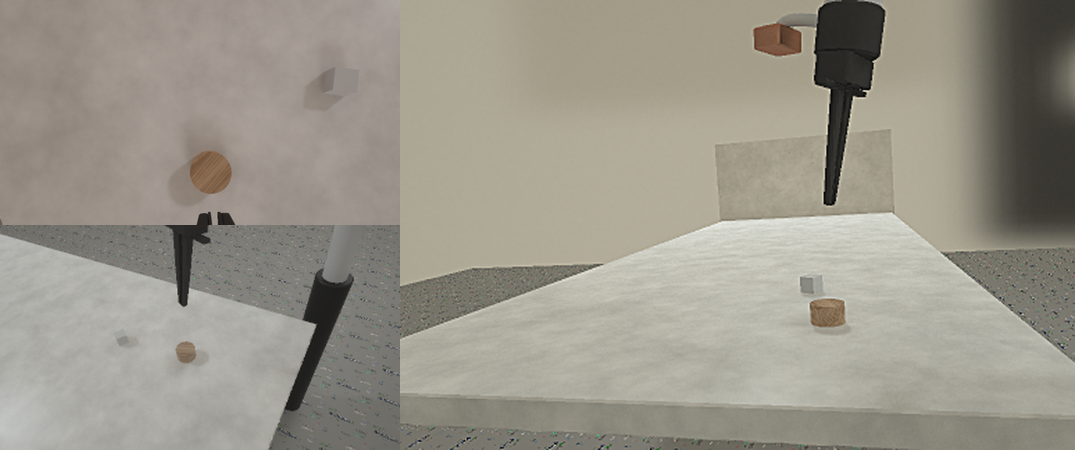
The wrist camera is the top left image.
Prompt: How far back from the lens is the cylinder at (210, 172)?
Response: 28.4 cm

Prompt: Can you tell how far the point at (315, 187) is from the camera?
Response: 30.7 cm

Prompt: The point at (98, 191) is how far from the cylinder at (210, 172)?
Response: 11.8 cm

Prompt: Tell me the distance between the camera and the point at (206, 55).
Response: 31.6 cm

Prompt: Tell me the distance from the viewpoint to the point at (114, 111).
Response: 31.1 cm

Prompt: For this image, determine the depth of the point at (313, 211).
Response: 30.5 cm

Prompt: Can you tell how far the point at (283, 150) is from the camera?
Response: 30.9 cm

